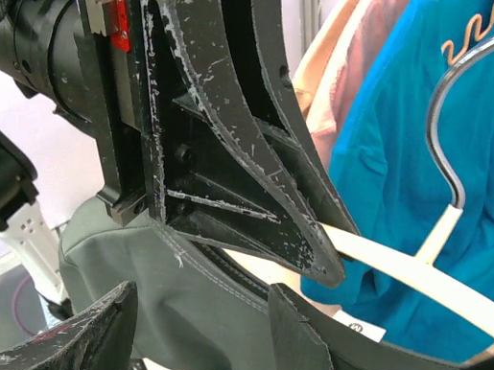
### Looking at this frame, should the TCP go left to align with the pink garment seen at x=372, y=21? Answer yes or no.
no

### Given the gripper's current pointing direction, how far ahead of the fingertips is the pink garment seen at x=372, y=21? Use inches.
roughly 11 in

